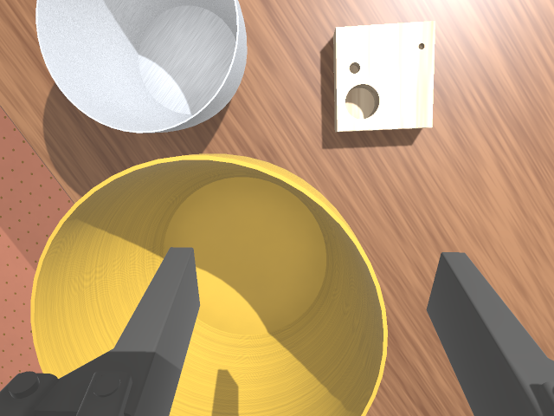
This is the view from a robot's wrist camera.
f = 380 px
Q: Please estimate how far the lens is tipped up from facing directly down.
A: 11 degrees.
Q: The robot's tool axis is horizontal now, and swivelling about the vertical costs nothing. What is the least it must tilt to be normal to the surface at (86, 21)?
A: 7 degrees.
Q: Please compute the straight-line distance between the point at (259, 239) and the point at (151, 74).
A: 19 cm.
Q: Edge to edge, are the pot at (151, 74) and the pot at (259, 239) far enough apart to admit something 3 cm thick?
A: No.
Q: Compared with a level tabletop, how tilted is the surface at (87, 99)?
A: 88 degrees.
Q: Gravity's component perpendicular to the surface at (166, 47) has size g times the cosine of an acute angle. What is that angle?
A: 0 degrees.
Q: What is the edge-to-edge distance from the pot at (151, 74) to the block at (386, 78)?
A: 7 cm.
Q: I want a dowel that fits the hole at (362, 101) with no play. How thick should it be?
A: 3 cm.
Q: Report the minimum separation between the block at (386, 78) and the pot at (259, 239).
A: 6 cm.
